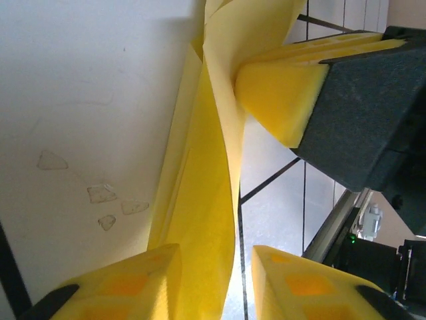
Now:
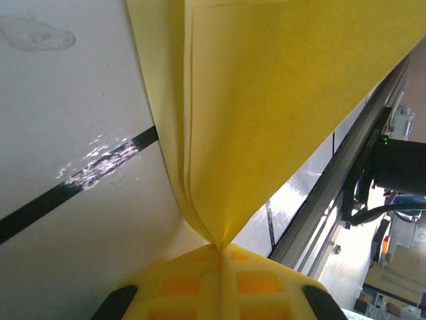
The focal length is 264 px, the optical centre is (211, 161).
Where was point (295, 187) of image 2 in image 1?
hidden
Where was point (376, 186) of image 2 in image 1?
hidden
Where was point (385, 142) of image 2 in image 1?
[353, 240]
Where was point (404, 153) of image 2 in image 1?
[368, 252]
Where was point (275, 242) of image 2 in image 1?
out of view
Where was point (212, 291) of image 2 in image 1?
on the gripper
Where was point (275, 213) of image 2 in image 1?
[250, 303]
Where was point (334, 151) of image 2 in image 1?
[304, 250]
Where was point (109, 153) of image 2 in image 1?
hidden
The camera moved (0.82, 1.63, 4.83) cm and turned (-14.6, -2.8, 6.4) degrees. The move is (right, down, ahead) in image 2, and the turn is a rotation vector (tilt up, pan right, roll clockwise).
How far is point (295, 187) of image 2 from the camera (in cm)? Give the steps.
Match in image 1: hidden, so can't triangulate
Depth by eye ≈ 15.7 cm
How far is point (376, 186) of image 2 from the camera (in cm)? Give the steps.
Match in image 1: hidden, so can't triangulate
Depth by eye ≈ 32.4 cm
